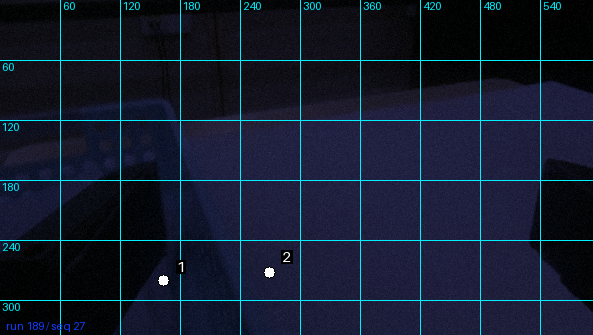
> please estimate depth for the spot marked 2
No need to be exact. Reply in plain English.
The distance between the camera and the spot marked 2 comes out to 27 centimeters.
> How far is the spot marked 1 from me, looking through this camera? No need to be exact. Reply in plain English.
Looking through the camera, the spot marked 1 is about 22 centimeters away.
